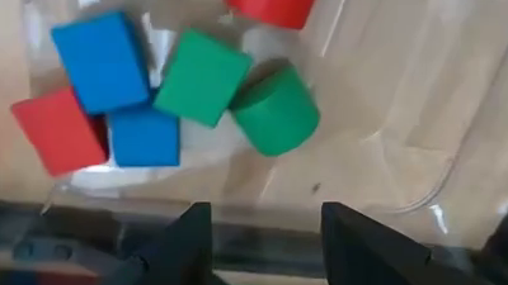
If the cyan block seen at (95, 42) were mistakenly moved to exactly where the green half-round block seen at (276, 113) is, would it shift to the right or left?
right
Taking error as where the robot ended minus where it should be, in image x increasing rightward: if it should be at the green half-round block seen at (276, 113) but ended at the red block seen at (66, 134), is the error positive or negative?
negative
Treated as a south-up map, would the red block seen at (66, 134) lie to the north of the cyan block seen at (95, 42)?
yes
With a left-right mirroring error, which side of the gripper would the cyan block seen at (95, 42) show up on in the camera image, right or left?
right
To move the red block seen at (66, 134) toward the middle of the image, do I slide it left or right?
right
